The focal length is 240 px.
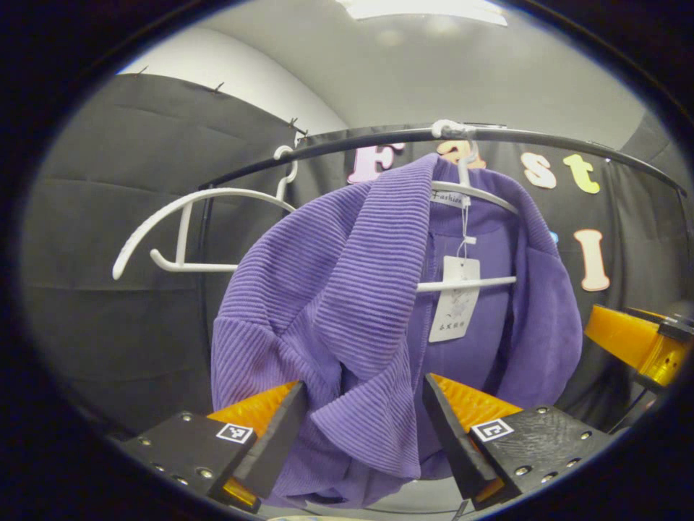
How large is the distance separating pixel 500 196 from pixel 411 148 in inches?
36.07

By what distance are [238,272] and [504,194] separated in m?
0.244

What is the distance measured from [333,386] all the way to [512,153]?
1.164 m

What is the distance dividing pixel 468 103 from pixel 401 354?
2498 millimetres

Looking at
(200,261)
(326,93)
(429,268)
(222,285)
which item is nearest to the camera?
(429,268)

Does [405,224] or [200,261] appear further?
[200,261]

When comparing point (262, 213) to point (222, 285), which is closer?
point (222, 285)

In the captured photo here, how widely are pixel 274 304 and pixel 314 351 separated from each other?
0.133 feet

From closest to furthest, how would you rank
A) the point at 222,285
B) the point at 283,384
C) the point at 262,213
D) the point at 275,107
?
the point at 283,384 < the point at 222,285 < the point at 262,213 < the point at 275,107

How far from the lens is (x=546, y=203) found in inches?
26.19

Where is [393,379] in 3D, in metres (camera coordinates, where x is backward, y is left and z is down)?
(-0.114, -0.026, 0.077)

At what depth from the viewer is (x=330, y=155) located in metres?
1.000

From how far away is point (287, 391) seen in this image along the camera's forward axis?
0.111 meters

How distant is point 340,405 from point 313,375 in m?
0.030

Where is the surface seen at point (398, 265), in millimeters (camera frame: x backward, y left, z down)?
(-118, -27, 3)

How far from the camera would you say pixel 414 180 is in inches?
5.30

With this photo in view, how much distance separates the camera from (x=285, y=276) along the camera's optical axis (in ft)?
0.448

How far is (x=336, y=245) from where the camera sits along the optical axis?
14.4 cm

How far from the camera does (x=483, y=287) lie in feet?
0.654

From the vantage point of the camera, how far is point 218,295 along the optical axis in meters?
0.805

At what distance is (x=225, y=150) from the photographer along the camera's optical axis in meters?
0.779

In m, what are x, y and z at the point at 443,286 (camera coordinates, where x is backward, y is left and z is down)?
(-0.183, -0.082, 0.026)

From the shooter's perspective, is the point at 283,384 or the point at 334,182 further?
the point at 334,182
